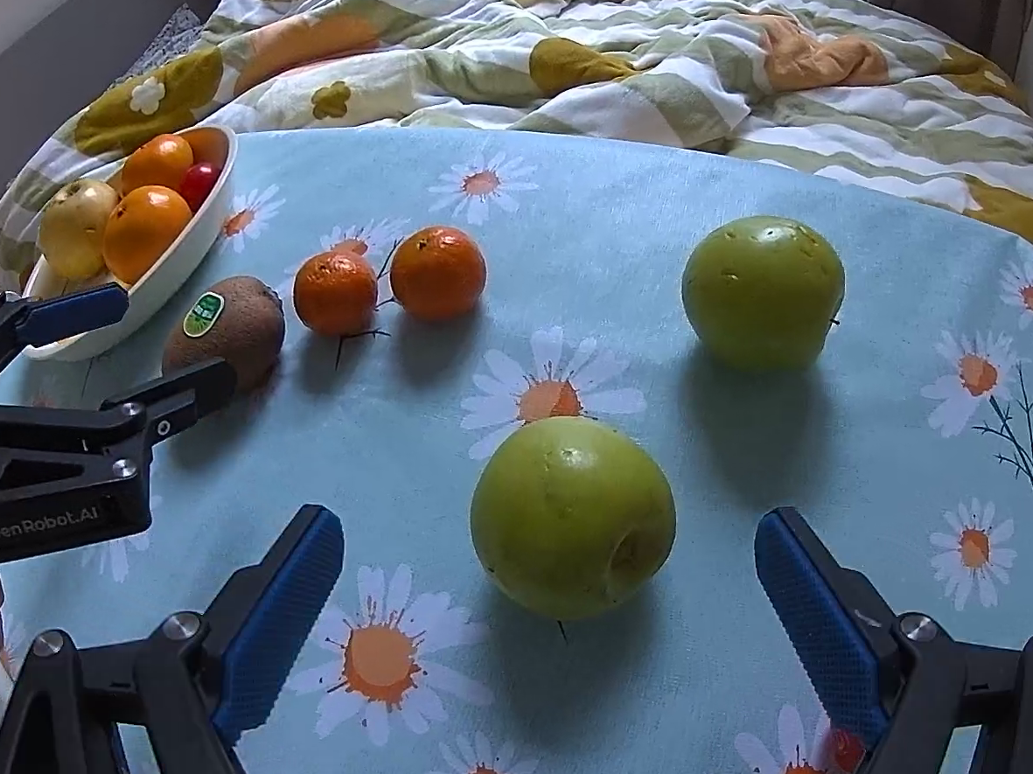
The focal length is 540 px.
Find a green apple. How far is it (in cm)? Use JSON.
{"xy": [571, 517], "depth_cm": 11.6}
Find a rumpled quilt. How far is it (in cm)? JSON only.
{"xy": [588, 50], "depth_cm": 60.7}
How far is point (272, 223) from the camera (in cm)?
27.2
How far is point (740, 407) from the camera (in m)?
0.177
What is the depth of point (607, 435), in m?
0.131
